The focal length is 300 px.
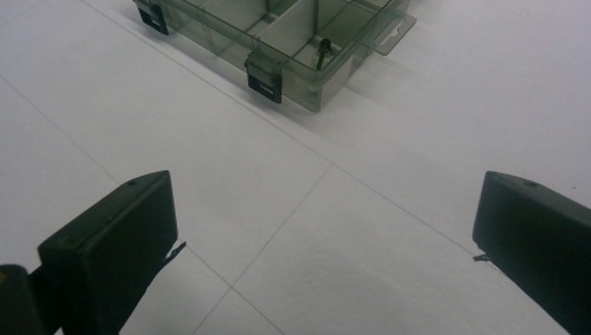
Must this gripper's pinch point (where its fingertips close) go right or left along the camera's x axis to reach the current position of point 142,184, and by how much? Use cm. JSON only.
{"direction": "left", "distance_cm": 4.9}

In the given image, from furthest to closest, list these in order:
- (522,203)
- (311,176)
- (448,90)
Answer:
(448,90) > (311,176) > (522,203)

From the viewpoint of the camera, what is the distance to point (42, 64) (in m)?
0.237

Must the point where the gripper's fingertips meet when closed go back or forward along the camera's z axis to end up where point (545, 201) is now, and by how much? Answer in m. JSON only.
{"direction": "back", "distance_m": 0.042}

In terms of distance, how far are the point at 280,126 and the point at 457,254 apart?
13.1 cm

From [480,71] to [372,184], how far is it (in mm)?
127

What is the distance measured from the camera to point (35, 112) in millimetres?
216

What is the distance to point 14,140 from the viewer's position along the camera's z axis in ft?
0.675

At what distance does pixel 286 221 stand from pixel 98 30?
0.231m

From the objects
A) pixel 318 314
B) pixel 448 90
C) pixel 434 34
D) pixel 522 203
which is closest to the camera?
pixel 522 203

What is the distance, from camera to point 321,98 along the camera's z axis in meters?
0.191

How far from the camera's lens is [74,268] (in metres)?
0.056

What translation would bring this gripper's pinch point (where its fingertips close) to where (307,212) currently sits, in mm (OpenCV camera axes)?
(-2, 20, 66)

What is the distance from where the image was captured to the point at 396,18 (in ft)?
0.655

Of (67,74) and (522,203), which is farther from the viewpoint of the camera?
(67,74)

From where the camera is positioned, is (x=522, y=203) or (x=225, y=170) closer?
(x=522, y=203)

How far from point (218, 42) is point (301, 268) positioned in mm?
161

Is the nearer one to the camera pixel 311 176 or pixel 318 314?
pixel 318 314

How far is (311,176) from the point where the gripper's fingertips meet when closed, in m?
0.076

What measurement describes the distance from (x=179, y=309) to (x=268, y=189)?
8.0 centimetres

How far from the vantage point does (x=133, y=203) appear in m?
0.071

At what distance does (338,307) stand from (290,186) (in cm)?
7.2

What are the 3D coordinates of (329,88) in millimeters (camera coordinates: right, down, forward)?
(22, -50, 192)

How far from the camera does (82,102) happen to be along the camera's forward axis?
21.9 centimetres

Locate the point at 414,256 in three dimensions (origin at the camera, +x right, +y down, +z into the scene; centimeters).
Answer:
(6.5, 4.9, 16.5)

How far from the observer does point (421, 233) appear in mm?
171

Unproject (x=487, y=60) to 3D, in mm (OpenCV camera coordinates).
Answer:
(146, -81, 228)
